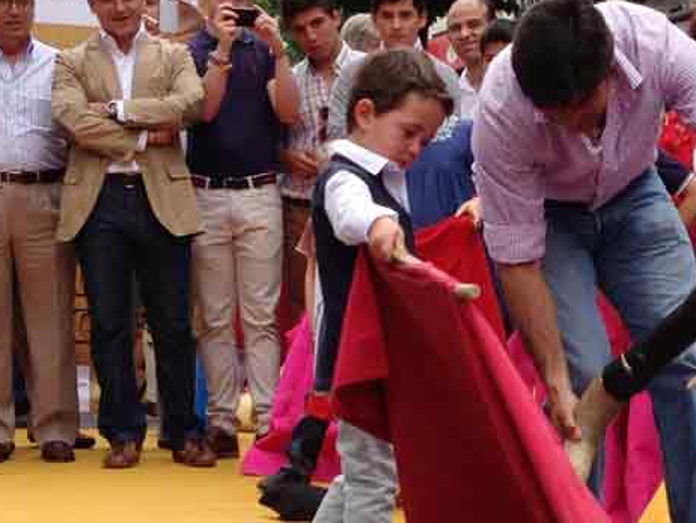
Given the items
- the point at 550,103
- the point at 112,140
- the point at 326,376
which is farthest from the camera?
the point at 112,140

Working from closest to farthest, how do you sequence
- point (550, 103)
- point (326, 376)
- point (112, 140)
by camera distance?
1. point (550, 103)
2. point (326, 376)
3. point (112, 140)

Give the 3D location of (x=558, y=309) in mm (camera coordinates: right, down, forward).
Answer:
(559, 128, 5544)

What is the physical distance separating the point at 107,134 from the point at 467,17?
177cm

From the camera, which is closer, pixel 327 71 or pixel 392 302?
pixel 392 302

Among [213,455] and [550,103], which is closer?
[550,103]

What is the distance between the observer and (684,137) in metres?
8.19

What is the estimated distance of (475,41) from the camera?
30.6 ft

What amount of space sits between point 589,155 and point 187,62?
159 inches

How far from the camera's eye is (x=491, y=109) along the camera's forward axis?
519cm

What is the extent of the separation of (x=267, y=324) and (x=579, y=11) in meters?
4.65

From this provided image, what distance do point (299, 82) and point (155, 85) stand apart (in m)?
0.68

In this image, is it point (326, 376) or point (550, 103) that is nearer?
point (550, 103)

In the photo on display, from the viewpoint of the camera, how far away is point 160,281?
8958mm

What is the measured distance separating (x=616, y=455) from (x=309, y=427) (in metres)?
1.17

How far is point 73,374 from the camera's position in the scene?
30.3 ft

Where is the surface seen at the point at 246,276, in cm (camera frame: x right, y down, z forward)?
(-45, 7, 926)

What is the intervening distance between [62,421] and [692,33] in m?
3.27

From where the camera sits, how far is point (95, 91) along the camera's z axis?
893 cm

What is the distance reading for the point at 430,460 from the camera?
4.88 metres

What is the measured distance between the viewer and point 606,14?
5.21m

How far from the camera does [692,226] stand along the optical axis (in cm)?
767

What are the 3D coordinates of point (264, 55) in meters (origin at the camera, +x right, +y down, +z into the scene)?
(-0.37, -0.92, 9.31)
